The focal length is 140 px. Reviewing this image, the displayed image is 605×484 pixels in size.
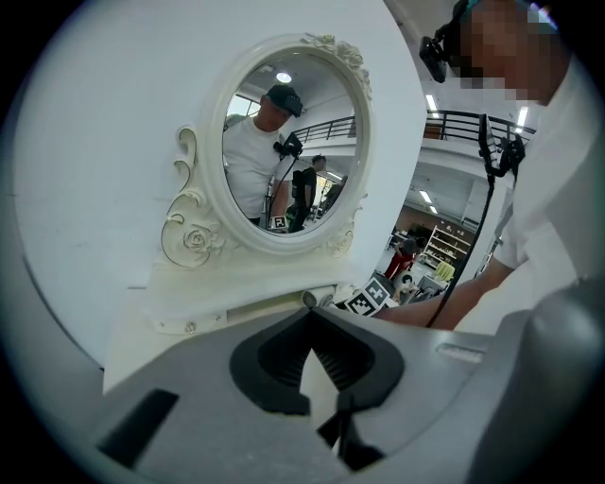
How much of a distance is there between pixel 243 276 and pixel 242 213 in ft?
0.570

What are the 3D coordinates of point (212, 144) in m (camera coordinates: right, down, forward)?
(-0.184, -0.193, 0.222)

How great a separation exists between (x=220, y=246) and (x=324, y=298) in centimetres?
34.1

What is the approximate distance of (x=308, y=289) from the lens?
1.452ft

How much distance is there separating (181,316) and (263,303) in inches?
9.54

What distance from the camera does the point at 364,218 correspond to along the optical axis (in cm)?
64.3

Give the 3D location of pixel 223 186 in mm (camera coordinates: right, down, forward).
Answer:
(-176, -117, 273)

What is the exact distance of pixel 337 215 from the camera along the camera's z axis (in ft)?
1.761

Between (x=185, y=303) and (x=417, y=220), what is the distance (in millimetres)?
6037

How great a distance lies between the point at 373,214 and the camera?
0.689m

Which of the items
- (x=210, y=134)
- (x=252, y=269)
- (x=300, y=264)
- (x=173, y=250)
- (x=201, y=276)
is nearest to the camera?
(x=210, y=134)

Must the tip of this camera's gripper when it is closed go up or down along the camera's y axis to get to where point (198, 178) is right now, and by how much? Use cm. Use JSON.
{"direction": "up", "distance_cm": 18.2}

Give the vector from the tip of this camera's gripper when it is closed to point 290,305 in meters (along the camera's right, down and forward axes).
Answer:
(-0.055, 0.162, 0.336)

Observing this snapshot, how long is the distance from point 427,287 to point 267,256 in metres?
3.045

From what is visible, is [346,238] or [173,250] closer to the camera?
[173,250]

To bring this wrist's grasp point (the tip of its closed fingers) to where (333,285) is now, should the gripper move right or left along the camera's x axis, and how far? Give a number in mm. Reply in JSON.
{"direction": "right", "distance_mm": 95}

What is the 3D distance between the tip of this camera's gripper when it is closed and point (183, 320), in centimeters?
30.3

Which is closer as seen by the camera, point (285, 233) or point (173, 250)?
point (173, 250)

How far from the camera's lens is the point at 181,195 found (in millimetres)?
235

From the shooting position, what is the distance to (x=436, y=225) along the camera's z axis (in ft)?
13.241

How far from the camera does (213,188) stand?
0.262 m

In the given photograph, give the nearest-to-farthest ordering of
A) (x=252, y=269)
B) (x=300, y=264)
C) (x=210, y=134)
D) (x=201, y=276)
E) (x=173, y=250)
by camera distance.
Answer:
(x=210, y=134), (x=173, y=250), (x=201, y=276), (x=252, y=269), (x=300, y=264)

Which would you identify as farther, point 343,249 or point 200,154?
point 343,249

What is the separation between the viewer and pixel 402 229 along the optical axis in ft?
15.161

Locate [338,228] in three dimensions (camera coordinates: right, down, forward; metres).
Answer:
(0.134, -0.050, 0.553)

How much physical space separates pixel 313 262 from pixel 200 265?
0.379 m

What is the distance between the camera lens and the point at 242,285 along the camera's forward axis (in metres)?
0.341
